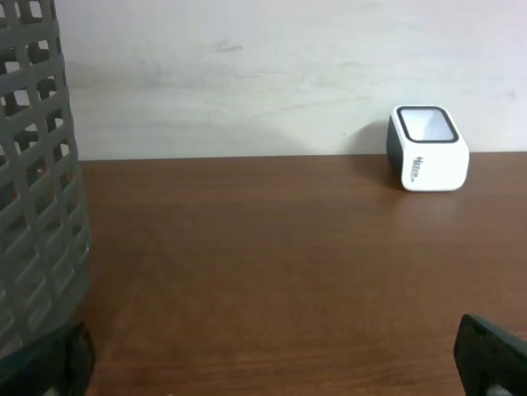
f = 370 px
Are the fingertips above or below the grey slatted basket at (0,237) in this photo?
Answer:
below
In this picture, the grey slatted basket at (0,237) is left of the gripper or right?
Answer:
left
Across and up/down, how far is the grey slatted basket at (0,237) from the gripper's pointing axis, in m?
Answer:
0.166 m to the left, 0.041 m down
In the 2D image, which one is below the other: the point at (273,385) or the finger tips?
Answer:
the point at (273,385)
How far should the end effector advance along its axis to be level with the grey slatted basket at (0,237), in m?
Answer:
approx. 0.118 m
